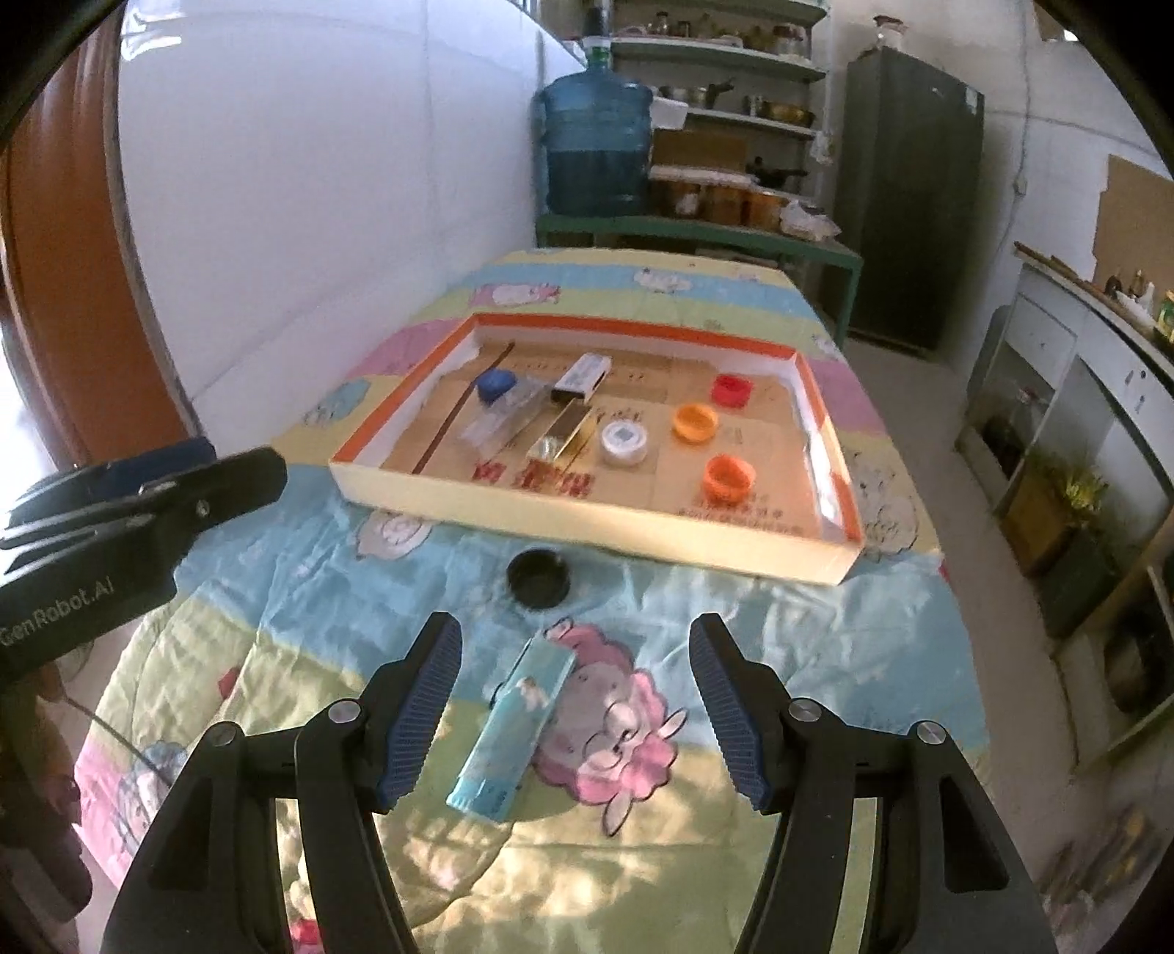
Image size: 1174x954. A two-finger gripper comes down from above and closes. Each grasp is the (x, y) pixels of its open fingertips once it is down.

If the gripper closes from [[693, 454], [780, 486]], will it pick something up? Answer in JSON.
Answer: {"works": false, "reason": "slips"}

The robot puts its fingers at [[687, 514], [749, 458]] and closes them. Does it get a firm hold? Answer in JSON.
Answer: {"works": true}

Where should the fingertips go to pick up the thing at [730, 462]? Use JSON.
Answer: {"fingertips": [[685, 474], [768, 499]]}

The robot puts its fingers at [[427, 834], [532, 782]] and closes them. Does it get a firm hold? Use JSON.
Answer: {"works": false, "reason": "slips"}

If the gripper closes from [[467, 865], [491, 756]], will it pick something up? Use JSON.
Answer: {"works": false, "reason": "finger_hits_object"}

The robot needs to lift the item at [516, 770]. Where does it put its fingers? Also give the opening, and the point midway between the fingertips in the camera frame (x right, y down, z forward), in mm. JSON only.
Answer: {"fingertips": [[442, 702], [591, 756]], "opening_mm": 65, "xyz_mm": [-26, 91, 164]}

